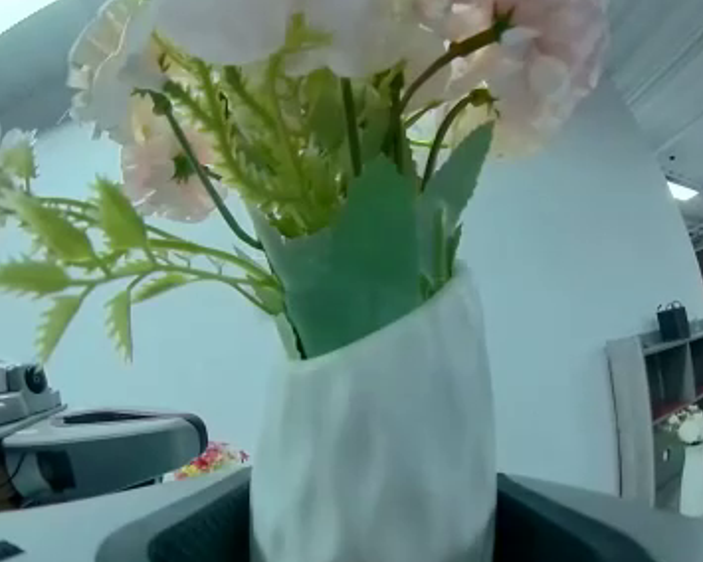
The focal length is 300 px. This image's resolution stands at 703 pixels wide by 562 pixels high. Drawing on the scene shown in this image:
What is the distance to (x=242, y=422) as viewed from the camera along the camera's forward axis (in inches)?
26.04

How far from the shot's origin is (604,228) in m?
0.935

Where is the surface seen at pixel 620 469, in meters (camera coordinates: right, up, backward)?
(0.869, -0.580, -0.619)

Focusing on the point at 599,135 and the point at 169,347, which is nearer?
the point at 169,347

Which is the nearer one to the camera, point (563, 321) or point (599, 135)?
point (563, 321)

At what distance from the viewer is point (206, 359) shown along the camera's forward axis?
711 millimetres

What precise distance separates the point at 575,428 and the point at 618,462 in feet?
0.803

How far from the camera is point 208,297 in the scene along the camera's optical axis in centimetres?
76.3

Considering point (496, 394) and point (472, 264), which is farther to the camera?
point (472, 264)

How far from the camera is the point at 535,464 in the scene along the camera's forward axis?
0.649 m

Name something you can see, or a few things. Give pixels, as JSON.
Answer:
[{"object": "white vase", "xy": [371, 547]}]

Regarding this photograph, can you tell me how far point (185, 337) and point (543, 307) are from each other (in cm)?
102.6

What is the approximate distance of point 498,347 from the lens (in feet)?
2.482

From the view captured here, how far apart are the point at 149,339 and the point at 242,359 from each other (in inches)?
10.77

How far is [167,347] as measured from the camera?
71.6 cm

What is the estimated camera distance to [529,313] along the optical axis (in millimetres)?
797

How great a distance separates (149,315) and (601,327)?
1384 mm

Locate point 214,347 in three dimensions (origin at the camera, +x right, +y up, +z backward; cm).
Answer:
(-35.0, -16.0, -72.1)
